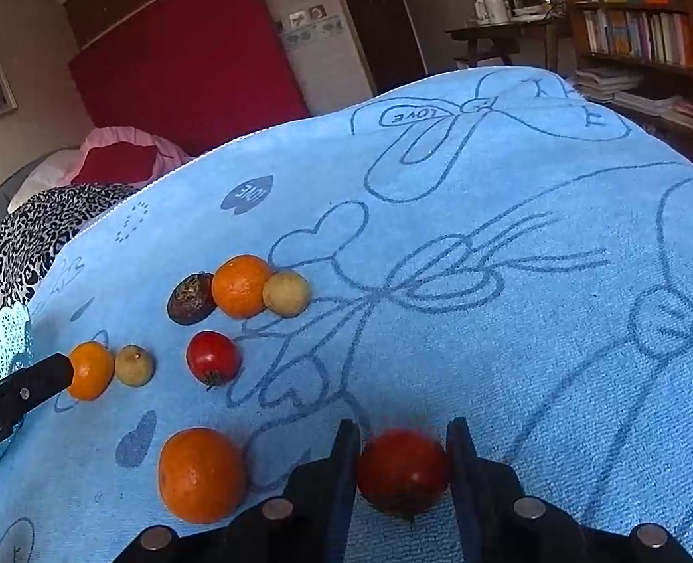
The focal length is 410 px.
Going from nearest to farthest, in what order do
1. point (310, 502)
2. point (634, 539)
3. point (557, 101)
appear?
point (634, 539) < point (310, 502) < point (557, 101)

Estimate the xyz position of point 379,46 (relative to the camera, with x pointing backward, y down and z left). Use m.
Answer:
(-4.714, -3.086, -0.325)

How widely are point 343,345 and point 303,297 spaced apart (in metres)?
0.042

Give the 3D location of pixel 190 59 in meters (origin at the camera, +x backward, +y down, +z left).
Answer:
(-2.938, -1.901, 1.370)

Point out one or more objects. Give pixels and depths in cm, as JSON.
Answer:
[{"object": "red fruit", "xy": [402, 473], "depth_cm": 10.0}, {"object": "large orange", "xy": [202, 473], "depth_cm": 13.0}]

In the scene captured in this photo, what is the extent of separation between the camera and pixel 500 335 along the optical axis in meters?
0.161

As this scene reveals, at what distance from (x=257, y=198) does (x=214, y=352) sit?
23.0 centimetres

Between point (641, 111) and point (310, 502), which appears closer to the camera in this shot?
point (310, 502)

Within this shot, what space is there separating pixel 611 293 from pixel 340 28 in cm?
384.6

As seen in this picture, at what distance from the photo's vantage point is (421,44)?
4828 mm

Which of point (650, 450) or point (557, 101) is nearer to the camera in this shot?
point (650, 450)

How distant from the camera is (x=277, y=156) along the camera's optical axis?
46.5 centimetres

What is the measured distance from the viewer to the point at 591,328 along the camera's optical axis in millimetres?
145

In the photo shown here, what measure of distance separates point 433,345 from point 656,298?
0.105m

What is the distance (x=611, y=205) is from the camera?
19.9 cm

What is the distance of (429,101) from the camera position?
0.429 m

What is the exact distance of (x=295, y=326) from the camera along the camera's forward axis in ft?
0.717

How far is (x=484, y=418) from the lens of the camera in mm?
135
